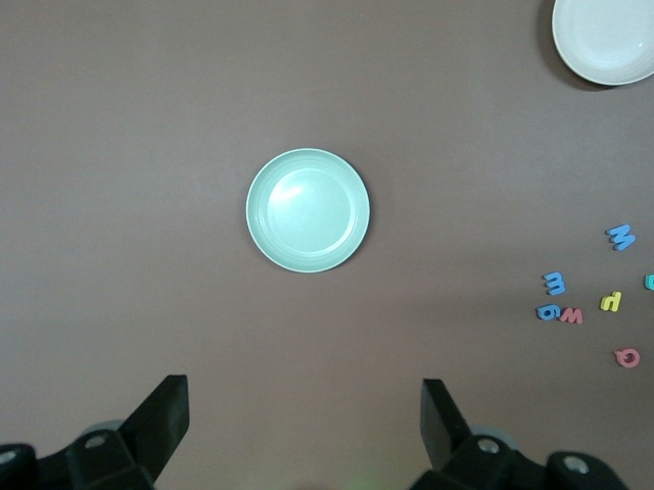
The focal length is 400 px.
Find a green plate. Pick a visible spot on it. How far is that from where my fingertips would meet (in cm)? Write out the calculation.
Where the fingertips would meet: at (305, 399), depth: about 16.4 cm
Green plate: at (308, 210), depth: about 65.8 cm
Ahead = object depth - fingertip depth = 65.8 - 16.4 = 49.4 cm
Right of the fingertips: about -2.6 cm
Down from the fingertips: about -12.6 cm
Straight-line distance = sqrt(ahead^2 + right^2 + down^2) = sqrt(49.4^2 + (-2.6)^2 + (-12.6)^2) = 51.0 cm
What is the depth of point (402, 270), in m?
0.668
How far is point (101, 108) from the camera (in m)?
0.660
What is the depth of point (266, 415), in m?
0.706
